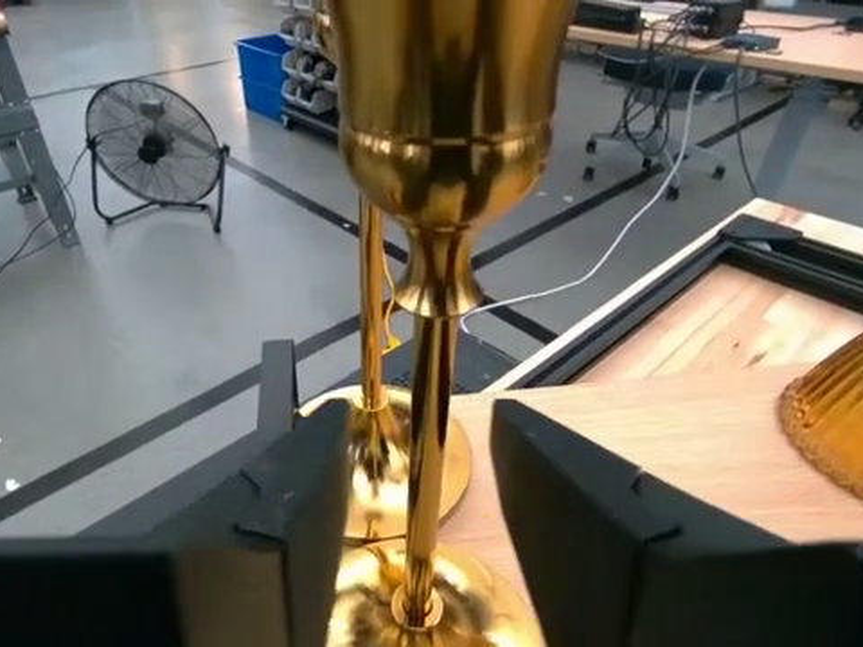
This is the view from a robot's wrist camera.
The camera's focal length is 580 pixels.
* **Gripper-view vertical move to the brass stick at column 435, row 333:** up
